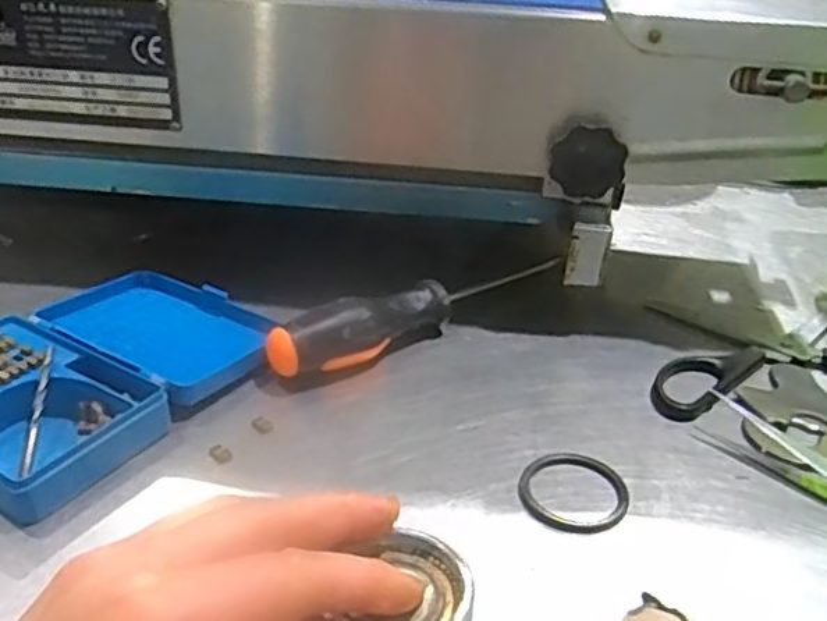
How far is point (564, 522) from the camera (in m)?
0.313
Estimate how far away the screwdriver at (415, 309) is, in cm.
39.9
